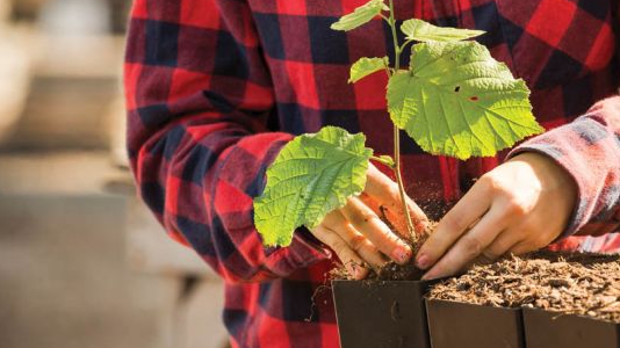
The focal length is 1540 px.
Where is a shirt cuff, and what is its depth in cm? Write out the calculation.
Position in the image: (586, 172)
Edge pixels: (568, 123), (611, 231)
Size in pixels = √((611 − 568)² + (231 − 123)²) = 116 px
Real size ≈ 9.1 cm
Distance = focal length × real size ÷ size in pixels = 1540 × 9.1 ÷ 116 = 120.8 cm
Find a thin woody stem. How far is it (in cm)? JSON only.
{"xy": [395, 69], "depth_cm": 120.2}
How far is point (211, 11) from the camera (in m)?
1.483
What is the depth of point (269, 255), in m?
1.327
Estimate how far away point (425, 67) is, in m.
1.161
